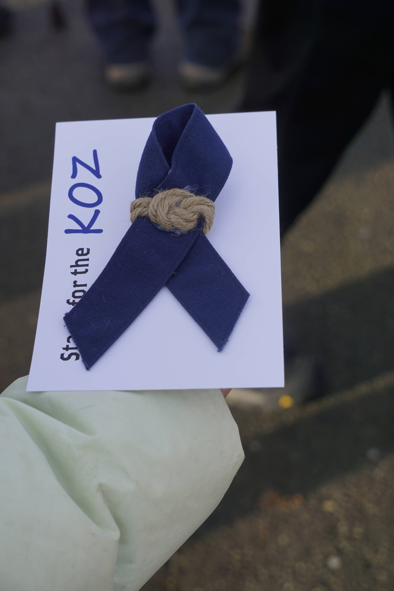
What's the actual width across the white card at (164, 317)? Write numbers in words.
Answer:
nine centimetres
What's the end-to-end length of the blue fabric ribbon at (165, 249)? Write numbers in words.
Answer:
eleven centimetres
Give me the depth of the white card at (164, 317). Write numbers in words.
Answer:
twenty-five centimetres
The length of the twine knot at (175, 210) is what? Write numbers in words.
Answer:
three centimetres
